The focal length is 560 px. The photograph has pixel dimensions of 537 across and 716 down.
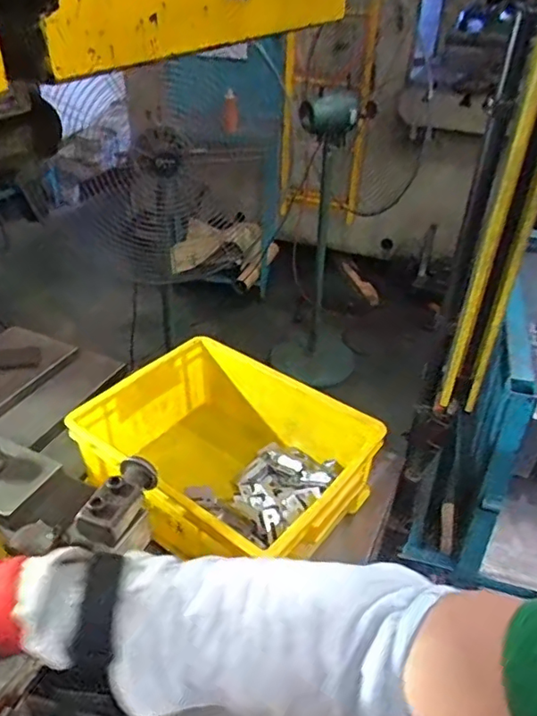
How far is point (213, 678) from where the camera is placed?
324 mm

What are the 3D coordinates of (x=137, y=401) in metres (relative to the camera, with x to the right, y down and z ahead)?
(-0.191, 0.063, 0.818)

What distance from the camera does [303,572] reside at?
34.6cm

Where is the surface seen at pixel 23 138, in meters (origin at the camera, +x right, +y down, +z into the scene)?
(-0.169, -0.151, 0.385)

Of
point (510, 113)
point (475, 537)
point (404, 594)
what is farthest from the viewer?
point (475, 537)

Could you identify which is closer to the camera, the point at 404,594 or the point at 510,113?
the point at 404,594

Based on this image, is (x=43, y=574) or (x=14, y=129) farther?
(x=14, y=129)

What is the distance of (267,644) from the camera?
0.32m

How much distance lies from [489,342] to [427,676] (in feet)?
2.00

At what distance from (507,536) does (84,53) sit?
1105 millimetres

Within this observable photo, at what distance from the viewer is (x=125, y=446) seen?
82.8 cm

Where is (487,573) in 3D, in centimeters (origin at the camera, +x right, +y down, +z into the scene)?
(39.4, 38.8, 100.7)

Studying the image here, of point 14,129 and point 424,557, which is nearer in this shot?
point 14,129

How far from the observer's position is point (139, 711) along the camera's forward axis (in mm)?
324

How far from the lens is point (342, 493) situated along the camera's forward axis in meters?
0.65

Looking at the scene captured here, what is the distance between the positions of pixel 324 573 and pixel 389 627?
0.167 feet

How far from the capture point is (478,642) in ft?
0.92

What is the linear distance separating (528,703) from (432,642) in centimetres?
4.8

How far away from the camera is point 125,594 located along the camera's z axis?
322mm

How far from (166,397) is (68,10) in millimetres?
686

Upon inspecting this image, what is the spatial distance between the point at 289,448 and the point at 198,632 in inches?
21.59

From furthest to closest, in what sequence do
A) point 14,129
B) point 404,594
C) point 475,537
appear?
point 475,537
point 14,129
point 404,594

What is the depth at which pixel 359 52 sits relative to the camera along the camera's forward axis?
2549mm
